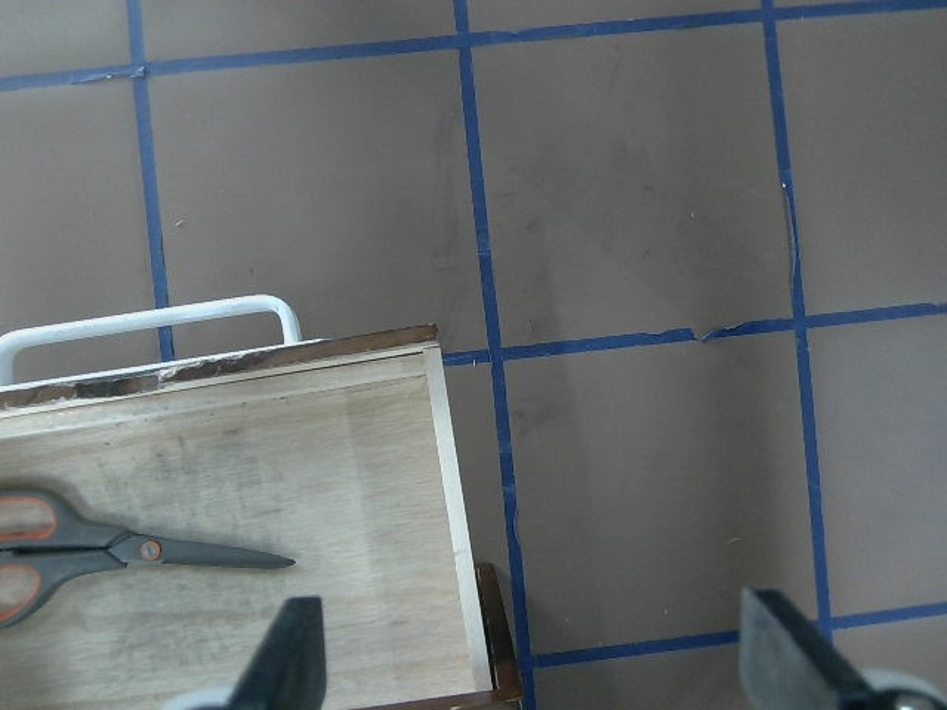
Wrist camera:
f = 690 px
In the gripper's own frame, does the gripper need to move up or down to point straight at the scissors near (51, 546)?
down
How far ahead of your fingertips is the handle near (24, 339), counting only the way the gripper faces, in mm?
about 208 millimetres
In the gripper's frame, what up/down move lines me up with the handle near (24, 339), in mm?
46 millimetres up
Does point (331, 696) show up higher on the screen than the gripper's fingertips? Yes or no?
no
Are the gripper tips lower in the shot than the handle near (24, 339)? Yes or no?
yes
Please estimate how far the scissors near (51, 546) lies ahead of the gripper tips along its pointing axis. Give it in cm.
about 21.5 centimetres
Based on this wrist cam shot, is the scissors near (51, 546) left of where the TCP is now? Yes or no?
yes
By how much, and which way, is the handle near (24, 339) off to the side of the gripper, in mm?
255 millimetres to the left
